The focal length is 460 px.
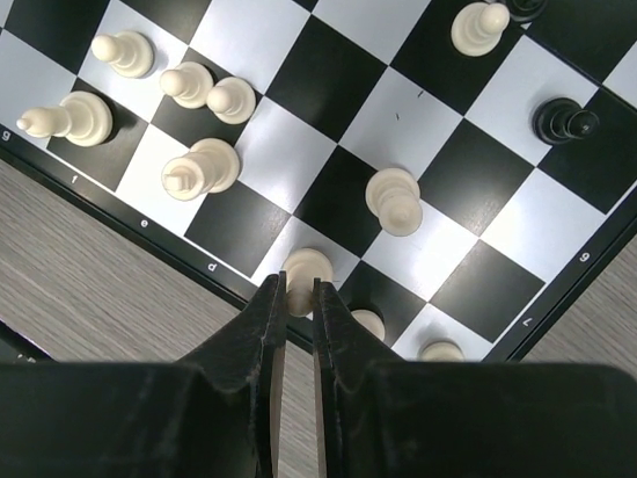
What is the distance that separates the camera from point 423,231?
16.9 centimetres

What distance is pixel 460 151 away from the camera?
0.160 m

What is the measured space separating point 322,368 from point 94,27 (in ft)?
0.490

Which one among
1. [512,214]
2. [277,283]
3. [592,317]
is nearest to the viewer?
[277,283]

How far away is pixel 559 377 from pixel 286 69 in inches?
5.66

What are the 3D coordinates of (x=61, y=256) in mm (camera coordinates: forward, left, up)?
(202, 117, -8)

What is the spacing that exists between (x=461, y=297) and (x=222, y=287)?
0.308ft

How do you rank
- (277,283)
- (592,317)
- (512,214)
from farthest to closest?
(592,317) > (512,214) > (277,283)

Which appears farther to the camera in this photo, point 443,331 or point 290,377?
point 290,377

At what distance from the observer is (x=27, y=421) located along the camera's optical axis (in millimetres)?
31

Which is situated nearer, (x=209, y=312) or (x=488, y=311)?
(x=488, y=311)

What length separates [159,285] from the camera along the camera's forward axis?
202 mm

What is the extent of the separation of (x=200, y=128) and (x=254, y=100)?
0.023m

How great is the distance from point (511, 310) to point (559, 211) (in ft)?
0.134

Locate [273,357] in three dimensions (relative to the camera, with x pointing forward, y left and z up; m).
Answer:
(0.092, 0.009, -0.024)

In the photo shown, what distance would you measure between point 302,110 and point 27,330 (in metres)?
0.171

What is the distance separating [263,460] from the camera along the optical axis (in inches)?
3.07

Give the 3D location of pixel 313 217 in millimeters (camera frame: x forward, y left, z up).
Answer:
(171, 2, 8)

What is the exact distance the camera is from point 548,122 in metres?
0.148

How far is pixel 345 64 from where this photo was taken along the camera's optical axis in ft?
0.507

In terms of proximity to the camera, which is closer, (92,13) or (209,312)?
(92,13)

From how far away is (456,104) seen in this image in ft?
0.511

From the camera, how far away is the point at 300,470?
0.736ft
